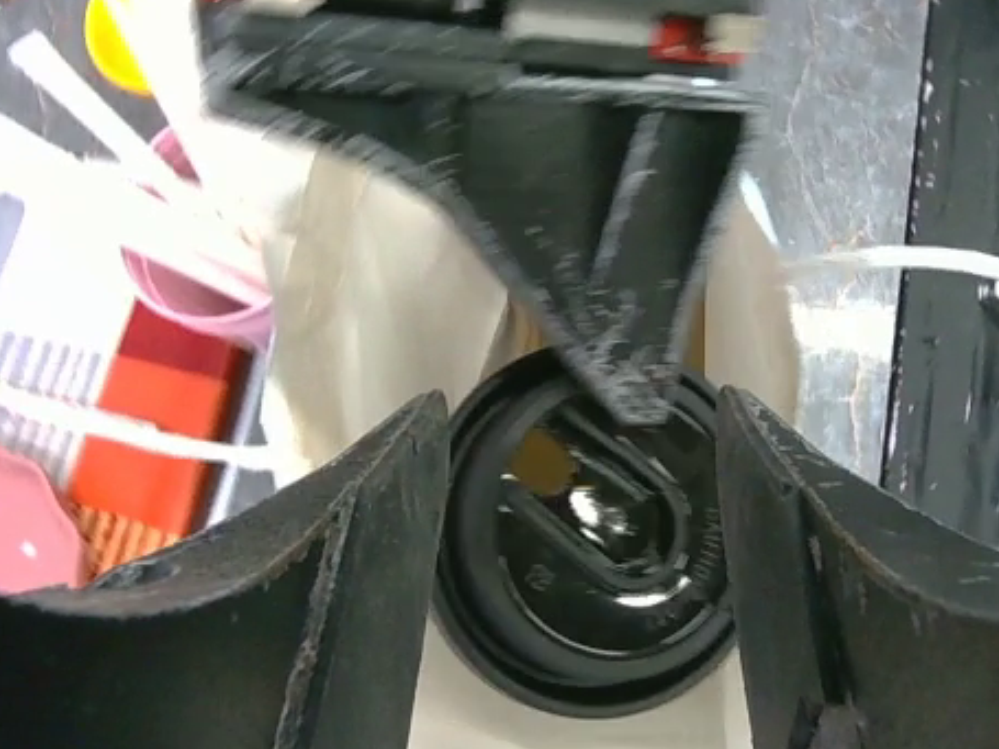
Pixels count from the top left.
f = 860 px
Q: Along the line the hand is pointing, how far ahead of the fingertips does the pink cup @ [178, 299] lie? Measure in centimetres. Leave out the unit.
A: 18
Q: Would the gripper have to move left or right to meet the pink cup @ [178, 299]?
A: left
